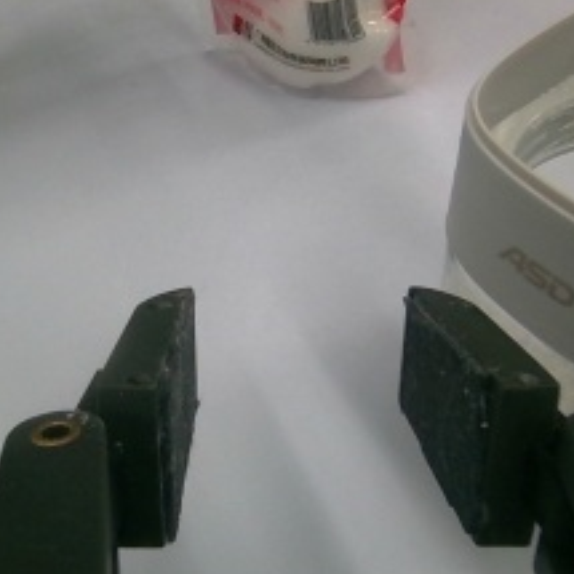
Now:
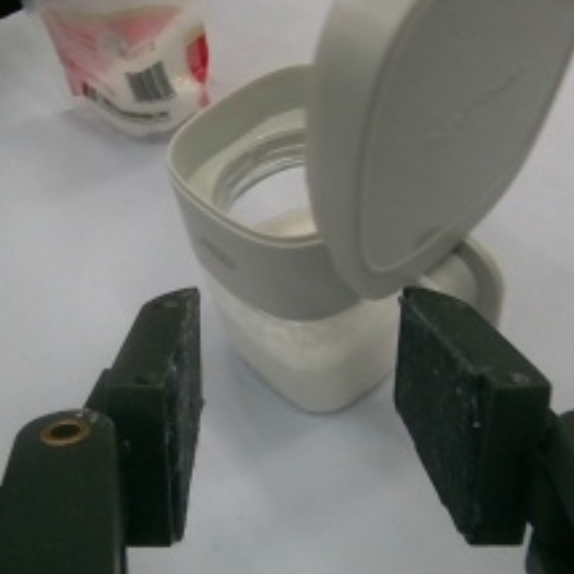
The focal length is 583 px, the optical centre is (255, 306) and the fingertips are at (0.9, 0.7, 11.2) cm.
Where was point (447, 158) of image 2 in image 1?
out of view
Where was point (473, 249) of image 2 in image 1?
out of view
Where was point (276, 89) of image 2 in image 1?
out of view
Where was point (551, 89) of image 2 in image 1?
out of view
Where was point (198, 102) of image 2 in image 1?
[389, 48]
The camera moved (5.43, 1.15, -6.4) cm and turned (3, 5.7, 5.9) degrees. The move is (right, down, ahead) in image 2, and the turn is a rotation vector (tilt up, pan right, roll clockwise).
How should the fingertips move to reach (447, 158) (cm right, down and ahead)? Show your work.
Match in image 1: out of view, so can't triangulate
Estimated depth ≈ 12.0 cm
Right of the camera = (x − centre x) × depth ÷ focal length = (447 − 255) × 12.0 ÷ 583 = 4.0 cm
Down from the camera = (y − centre y) × depth ÷ focal length = (158 − 306) × 12.0 ÷ 583 = -3.0 cm
From the fingertips = (right, down, depth) − fingertips = (4.0, -3.0, 12.0) − (0.9, 0.7, 11.2) = (3.1, -3.7, 0.8) cm
Between the fingers? no
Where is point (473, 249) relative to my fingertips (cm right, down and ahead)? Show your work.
Match in image 1: out of view, so can't triangulate
Estimated depth ≈ 15.7 cm
Right of the camera = (x − centre x) × depth ÷ focal length = (473 − 255) × 15.7 ÷ 583 = 5.9 cm
Down from the camera = (y − centre y) × depth ÷ focal length = (249 − 306) × 15.7 ÷ 583 = -1.5 cm
From the fingertips = (right, down, depth) − fingertips = (5.9, -1.5, 15.7) − (0.9, 0.7, 11.2) = (5.0, -2.2, 4.5) cm
Between the fingers? no
